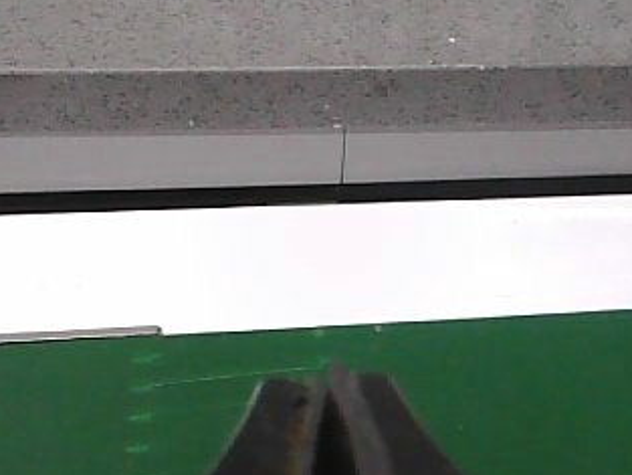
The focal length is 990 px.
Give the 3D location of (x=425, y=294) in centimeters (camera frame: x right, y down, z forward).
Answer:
(6.0, 3.1, 54.2)

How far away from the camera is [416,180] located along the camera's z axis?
608 millimetres

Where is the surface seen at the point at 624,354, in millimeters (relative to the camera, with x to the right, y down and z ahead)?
(128, 48, 411)

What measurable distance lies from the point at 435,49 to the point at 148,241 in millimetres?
198

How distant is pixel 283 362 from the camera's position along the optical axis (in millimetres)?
404

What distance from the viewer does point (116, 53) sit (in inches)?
21.66

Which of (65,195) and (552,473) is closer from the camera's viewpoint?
(552,473)

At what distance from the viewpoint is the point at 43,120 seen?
555 millimetres

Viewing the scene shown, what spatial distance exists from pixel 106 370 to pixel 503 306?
23.2 cm

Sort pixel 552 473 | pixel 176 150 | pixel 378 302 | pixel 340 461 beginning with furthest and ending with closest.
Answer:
1. pixel 176 150
2. pixel 378 302
3. pixel 552 473
4. pixel 340 461

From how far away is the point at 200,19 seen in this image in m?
0.58

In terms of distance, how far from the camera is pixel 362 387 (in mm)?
111

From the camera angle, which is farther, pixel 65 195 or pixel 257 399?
pixel 65 195

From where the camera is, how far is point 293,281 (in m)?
0.55

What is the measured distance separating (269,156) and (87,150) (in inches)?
4.17

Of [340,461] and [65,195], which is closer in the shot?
[340,461]

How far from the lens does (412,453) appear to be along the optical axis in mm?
94

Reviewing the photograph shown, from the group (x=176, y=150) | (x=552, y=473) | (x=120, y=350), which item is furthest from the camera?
(x=176, y=150)

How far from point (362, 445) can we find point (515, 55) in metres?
0.49

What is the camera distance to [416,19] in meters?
0.59

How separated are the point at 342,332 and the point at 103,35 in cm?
25.3

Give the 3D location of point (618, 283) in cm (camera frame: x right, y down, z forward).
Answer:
(16.9, 2.6, 55.3)

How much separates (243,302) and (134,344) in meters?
0.13
